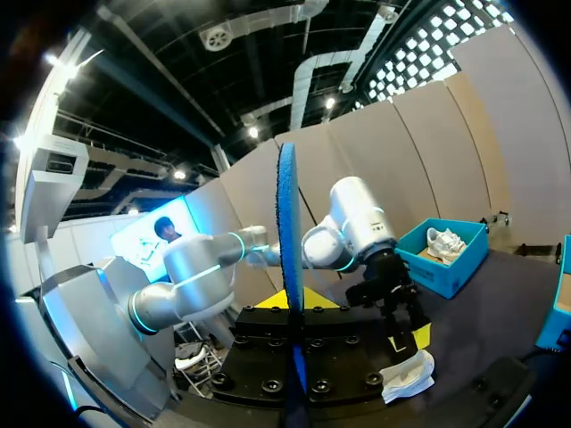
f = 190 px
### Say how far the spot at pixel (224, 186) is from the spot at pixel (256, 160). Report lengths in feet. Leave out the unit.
1.7

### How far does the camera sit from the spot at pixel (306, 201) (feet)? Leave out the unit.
5.7

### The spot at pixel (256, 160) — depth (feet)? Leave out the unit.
5.8

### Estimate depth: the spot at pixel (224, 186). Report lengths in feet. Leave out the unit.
6.4

